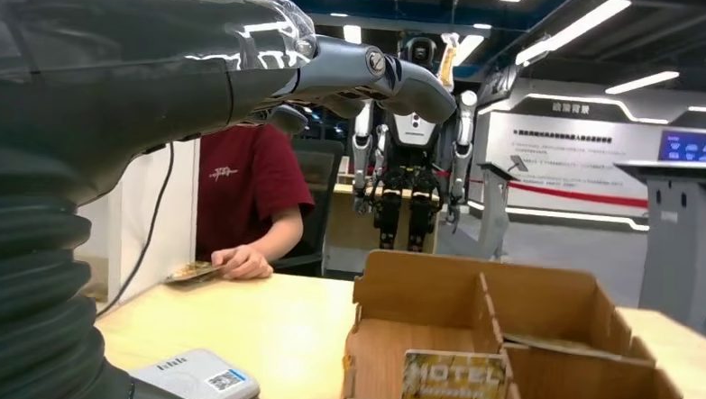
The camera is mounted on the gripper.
[request] What's the z-distance of the surface at (467,149) from the camera?
[reply] approximately 211.6 cm
[request] what depth is the surface at (384,277) at
[reply] approximately 32.3 cm
[request] Are the camera and the surface at (243,271) separated by more than 40 cm? Yes or no?
[reply] yes
[request] Does the gap between the lens and the surface at (699,324) exceed 50 cm? Yes or no?
[reply] yes
[request] Can you measure the surface at (467,149) to the surface at (384,277)?
[reply] approximately 191.9 cm
